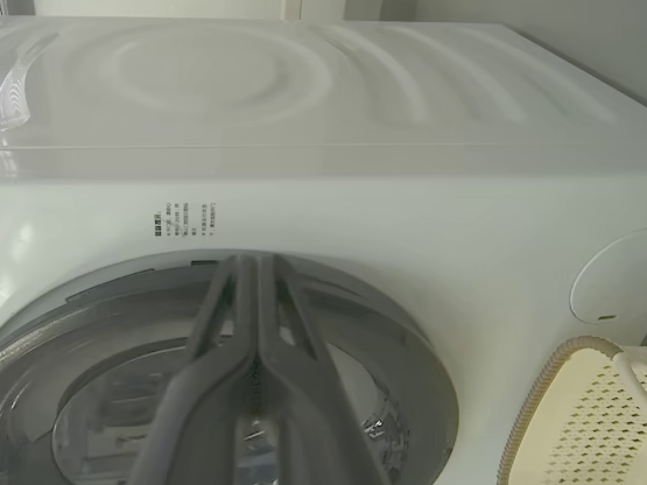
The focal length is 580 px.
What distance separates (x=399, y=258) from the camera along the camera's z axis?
499 millimetres

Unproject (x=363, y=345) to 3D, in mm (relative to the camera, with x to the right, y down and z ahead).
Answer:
(30, 87, 500)

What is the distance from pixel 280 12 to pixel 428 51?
78.0cm

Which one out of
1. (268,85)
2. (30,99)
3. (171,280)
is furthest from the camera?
(268,85)

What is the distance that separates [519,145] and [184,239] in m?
0.298

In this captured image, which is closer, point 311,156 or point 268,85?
point 311,156

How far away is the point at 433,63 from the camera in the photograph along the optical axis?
27.54 inches

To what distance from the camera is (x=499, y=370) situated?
2.025 ft

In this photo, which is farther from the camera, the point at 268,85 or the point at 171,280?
the point at 268,85

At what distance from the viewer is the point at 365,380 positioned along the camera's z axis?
54.4cm

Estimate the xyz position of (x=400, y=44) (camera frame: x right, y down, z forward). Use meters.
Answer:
(0.095, -0.255, 0.752)

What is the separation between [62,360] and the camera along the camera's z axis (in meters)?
0.460

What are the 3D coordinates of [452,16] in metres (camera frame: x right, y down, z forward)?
(0.231, -0.415, 1.085)

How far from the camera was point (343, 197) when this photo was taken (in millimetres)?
450

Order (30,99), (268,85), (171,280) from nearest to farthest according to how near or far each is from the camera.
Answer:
(171,280) → (30,99) → (268,85)

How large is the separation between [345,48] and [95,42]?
30.4 centimetres

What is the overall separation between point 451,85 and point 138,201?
37.9 centimetres

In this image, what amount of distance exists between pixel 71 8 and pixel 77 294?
113.7 cm

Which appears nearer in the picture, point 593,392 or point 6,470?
point 6,470

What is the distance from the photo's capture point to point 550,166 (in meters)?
0.498

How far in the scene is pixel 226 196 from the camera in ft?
1.396

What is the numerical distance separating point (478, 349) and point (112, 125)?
0.404 metres

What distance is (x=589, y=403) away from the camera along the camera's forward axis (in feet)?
2.090
